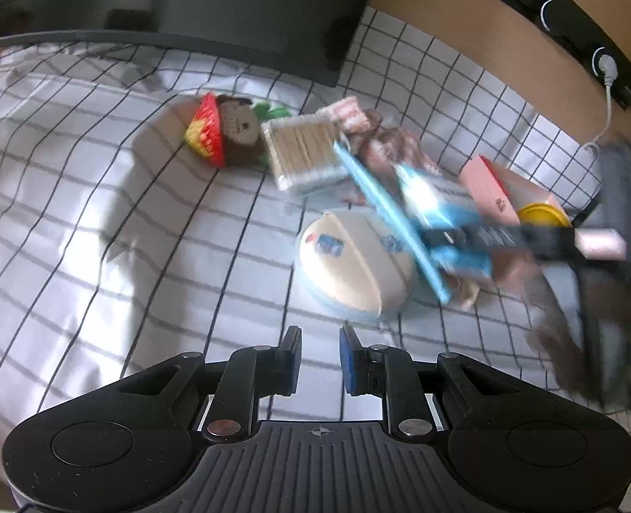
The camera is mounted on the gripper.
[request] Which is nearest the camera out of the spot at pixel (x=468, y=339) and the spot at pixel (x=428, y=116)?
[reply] The spot at pixel (x=468, y=339)
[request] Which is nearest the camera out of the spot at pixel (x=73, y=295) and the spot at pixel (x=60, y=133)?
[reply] The spot at pixel (x=73, y=295)
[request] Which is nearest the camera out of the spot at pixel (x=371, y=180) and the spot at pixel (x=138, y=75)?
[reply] The spot at pixel (x=371, y=180)
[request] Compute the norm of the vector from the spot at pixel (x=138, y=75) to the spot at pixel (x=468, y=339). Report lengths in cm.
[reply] Approximately 50.0 centimeters
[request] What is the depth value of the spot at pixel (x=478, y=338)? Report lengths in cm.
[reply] Approximately 27.5 centimeters
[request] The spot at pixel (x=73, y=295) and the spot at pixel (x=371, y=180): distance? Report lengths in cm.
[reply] Approximately 25.5 centimeters
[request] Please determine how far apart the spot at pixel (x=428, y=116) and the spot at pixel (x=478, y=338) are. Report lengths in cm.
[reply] Approximately 32.5 centimeters
